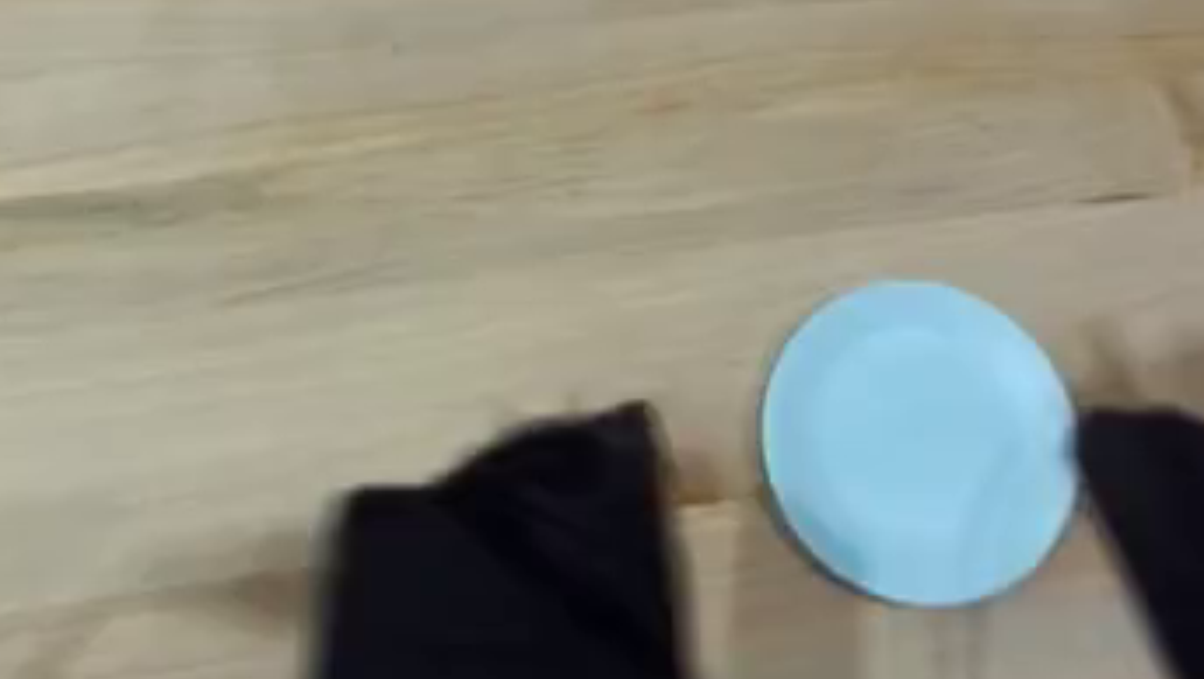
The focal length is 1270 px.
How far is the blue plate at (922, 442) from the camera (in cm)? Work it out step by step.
Physical size ≈ 11.6 cm
Edges: (918, 281), (918, 607)
Size in pixels = 607 − 281 = 326 px
Distance from the camera = focal length × physical size / size in pixels = 1270 × 11.6 / 326 = 45.2 cm
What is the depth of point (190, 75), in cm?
45.2
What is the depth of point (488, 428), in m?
0.437
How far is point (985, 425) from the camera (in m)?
0.455
